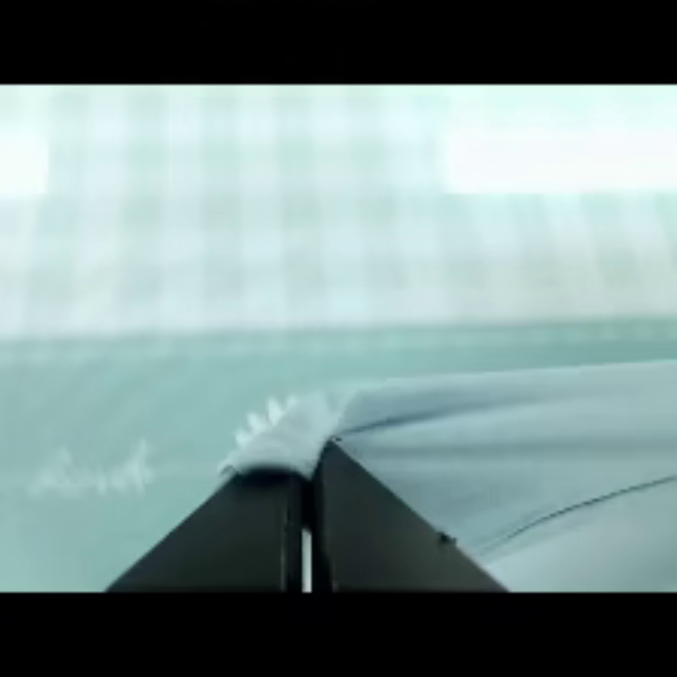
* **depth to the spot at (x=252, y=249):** 69.9 cm
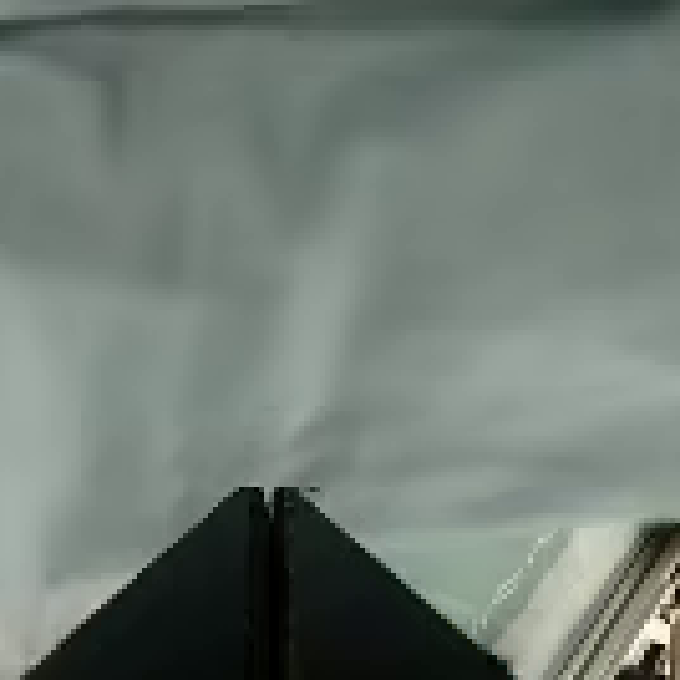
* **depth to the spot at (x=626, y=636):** 53.7 cm
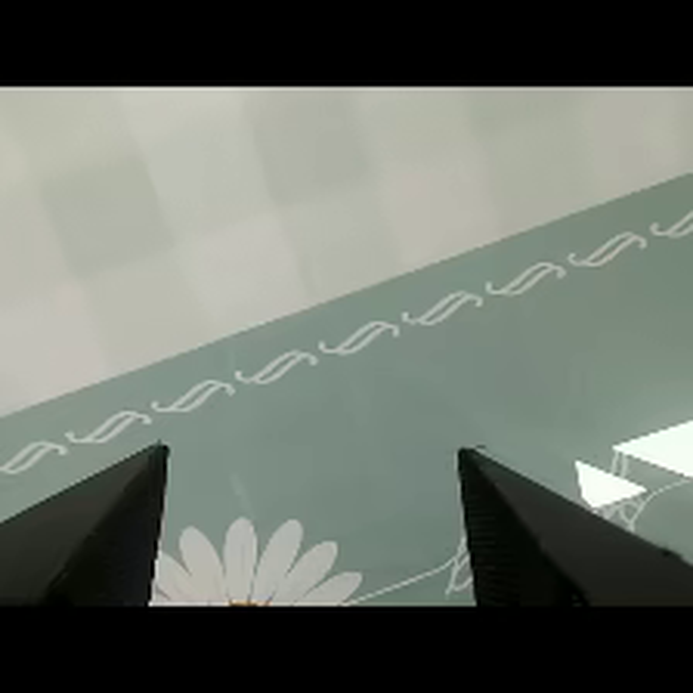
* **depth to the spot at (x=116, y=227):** 26.7 cm
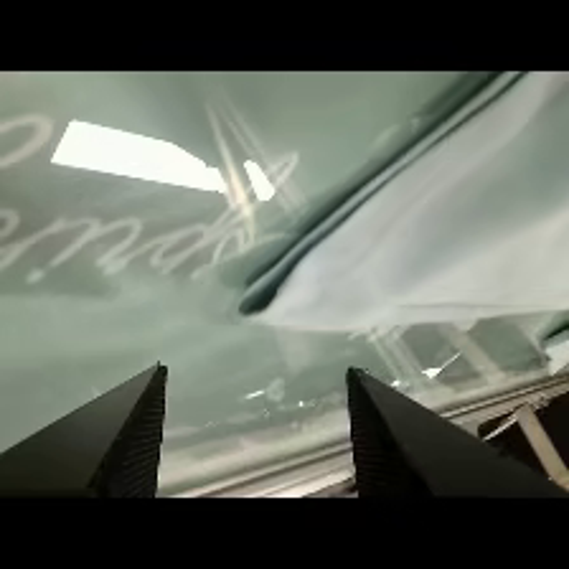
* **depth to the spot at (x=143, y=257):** 16.7 cm
